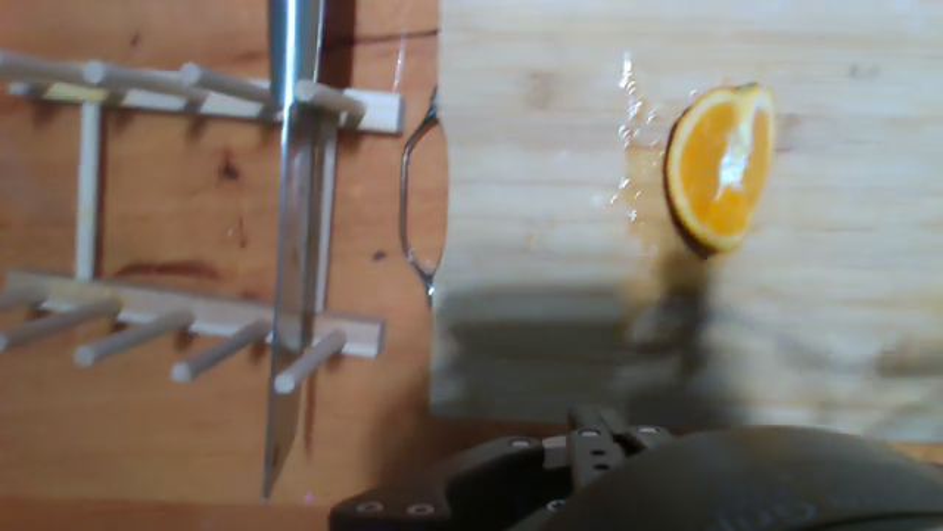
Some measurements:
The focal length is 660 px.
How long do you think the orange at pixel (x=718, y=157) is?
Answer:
74 mm
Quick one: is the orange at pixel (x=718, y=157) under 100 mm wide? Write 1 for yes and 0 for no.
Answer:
1
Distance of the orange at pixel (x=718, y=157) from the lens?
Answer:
319 mm
